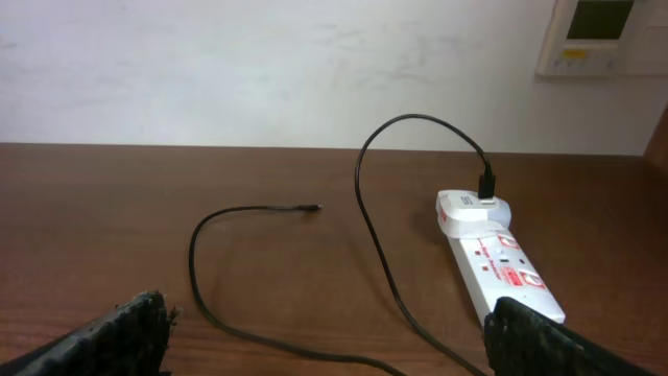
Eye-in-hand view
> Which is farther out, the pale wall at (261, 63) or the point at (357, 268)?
The pale wall at (261, 63).
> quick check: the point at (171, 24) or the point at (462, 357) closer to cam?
The point at (462, 357).
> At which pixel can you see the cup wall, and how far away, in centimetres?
Not in view.
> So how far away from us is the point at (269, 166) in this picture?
Around 56.2 centimeters.
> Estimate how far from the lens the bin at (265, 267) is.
Not in the image.
